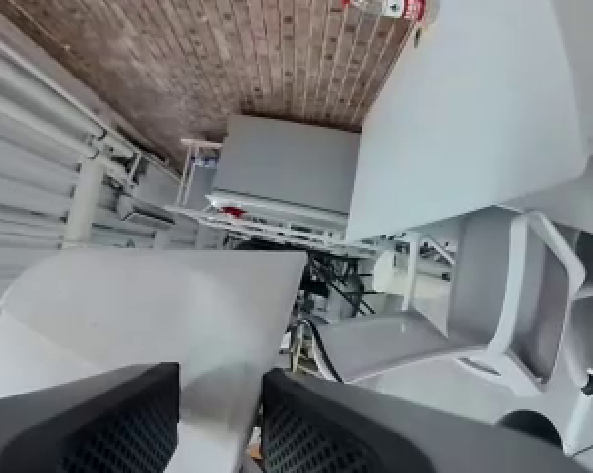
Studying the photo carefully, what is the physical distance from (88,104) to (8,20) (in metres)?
0.902

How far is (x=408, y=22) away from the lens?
0.908 metres

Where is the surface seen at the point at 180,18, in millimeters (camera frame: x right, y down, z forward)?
(-427, -885, 970)

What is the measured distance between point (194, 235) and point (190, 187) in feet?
6.796

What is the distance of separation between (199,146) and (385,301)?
2339mm

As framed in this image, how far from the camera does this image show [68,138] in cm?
145.6

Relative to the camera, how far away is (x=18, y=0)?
0.717 meters

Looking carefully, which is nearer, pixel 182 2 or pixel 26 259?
pixel 182 2

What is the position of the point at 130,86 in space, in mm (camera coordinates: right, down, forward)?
(-1001, -950, 1541)

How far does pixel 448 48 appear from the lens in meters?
0.560

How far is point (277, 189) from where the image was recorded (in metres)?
1.656

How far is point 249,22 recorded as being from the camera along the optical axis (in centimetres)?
99.7

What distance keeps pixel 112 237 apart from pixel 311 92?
2.536 metres

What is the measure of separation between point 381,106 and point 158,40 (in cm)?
102.2

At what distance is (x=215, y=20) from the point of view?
0.987 meters

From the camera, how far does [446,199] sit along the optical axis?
0.551m

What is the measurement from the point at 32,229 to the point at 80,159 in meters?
0.656

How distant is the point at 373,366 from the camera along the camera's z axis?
25.38 inches

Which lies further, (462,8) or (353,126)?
(353,126)

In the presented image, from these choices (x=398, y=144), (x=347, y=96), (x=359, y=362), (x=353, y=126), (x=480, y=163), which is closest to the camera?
(x=480, y=163)

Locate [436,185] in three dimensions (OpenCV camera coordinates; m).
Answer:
(0.284, -0.098, 0.598)

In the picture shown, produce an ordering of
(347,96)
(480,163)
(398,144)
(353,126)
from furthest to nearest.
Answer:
(353,126) > (347,96) > (398,144) > (480,163)

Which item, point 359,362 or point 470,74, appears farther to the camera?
point 359,362
